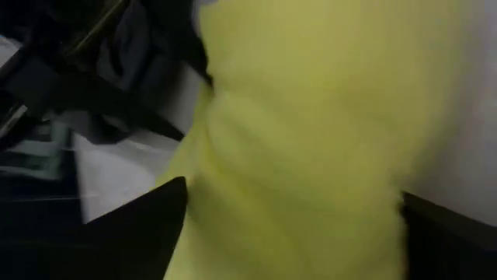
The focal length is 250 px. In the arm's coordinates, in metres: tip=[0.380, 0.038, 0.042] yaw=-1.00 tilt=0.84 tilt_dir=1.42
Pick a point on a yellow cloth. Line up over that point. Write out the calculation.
Yellow cloth: at (311, 148)
Where the gripper would land: (273, 184)
Offset right in the image ≈ 0.019 m
Offset up in the image ≈ 0.014 m
Image right, in the arm's axes = (cos(yaw), sin(yaw)) = (cos(-1.00), sin(-1.00)) = (0.540, -0.841)
Image up, in the arm's axes = (-sin(yaw), cos(yaw)) = (0.841, 0.540)
Move = offset right × image right + offset up × image up = 0.019 × (0.540, -0.841) + 0.014 × (0.841, 0.540) = (0.022, -0.008) m
New position = tip + move = (0.380, 0.038) + (0.022, -0.008) = (0.402, 0.030) m
Length of the move = √(0.022² + (-0.008)²) = 0.023 m
Lined up to begin with (within 0.02 m)? 0.023 ≥ 0.02, so no
